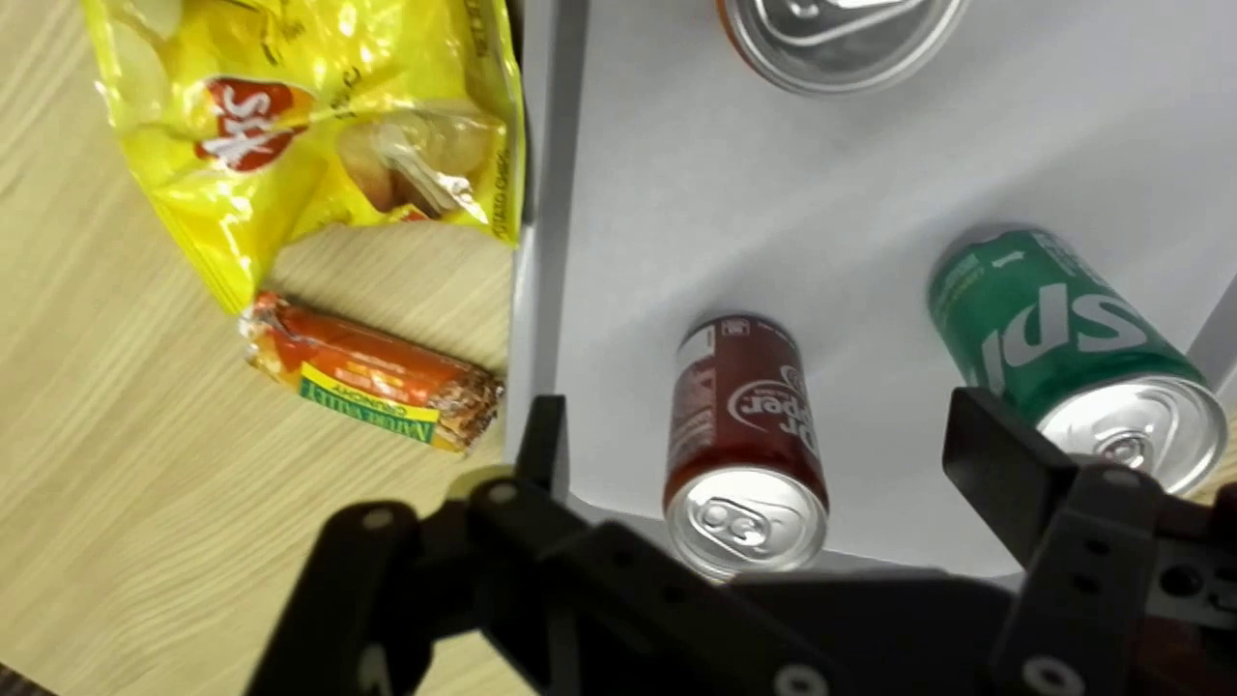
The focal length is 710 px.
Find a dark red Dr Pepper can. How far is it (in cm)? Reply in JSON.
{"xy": [739, 415], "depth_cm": 24.7}
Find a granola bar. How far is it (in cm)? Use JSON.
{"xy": [372, 372], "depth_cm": 32.9}
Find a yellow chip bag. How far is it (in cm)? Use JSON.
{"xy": [319, 126], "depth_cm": 25.9}
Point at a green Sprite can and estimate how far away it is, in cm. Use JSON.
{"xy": [1053, 319], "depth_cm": 22.4}
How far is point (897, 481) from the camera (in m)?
0.351
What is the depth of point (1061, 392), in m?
0.205
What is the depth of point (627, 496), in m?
0.379
